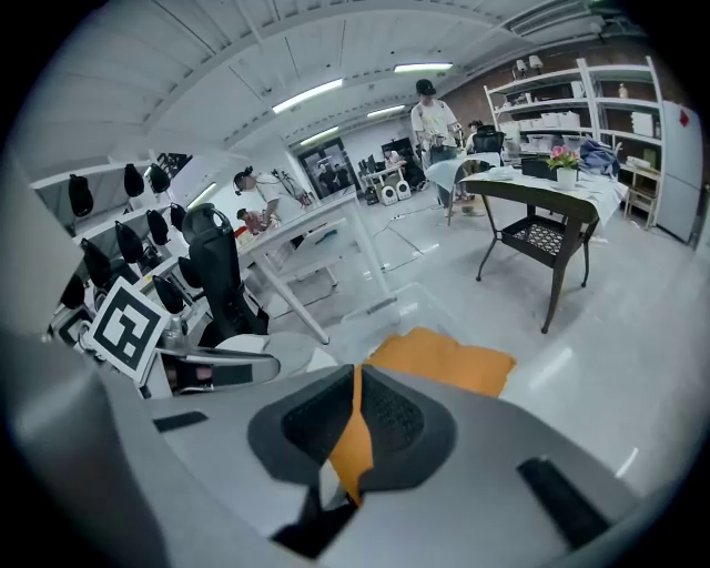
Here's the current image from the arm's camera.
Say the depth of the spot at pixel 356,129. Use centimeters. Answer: 422.7 centimeters
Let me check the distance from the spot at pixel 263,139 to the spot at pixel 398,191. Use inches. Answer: 155.5 inches
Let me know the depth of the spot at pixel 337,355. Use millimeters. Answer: 1022 millimeters
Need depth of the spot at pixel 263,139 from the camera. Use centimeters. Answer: 332.1 centimeters
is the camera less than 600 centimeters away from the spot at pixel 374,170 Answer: yes
